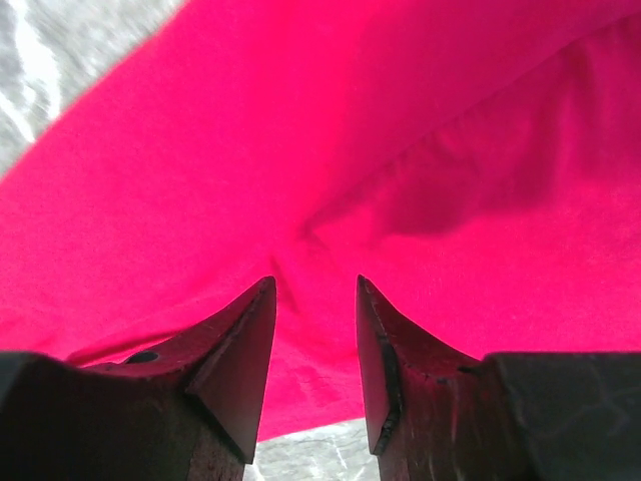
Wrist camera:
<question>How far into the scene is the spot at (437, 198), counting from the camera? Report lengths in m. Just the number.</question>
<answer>0.152</answer>
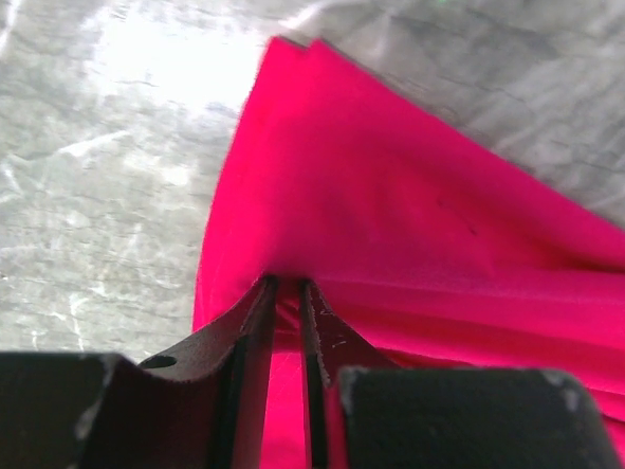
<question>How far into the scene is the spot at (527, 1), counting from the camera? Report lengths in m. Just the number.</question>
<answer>0.094</answer>
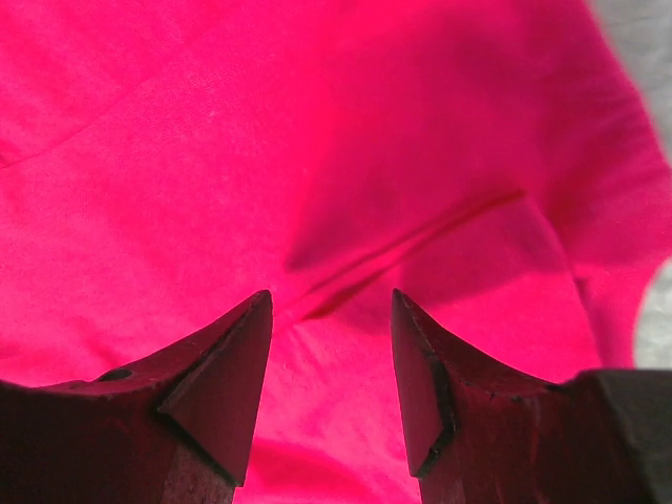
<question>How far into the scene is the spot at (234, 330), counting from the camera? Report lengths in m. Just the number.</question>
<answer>0.104</answer>
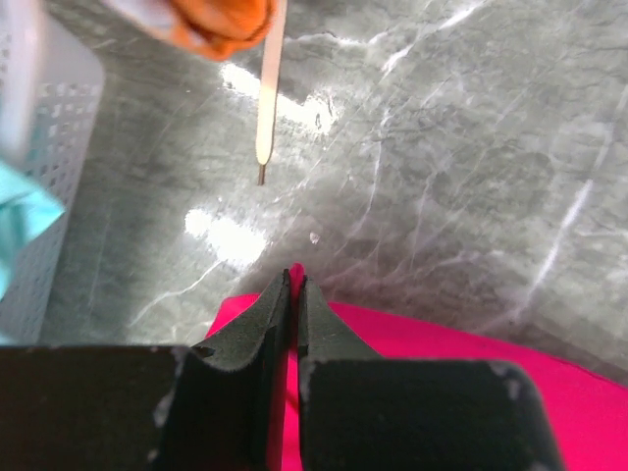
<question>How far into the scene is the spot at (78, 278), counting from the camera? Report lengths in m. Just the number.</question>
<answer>0.284</answer>
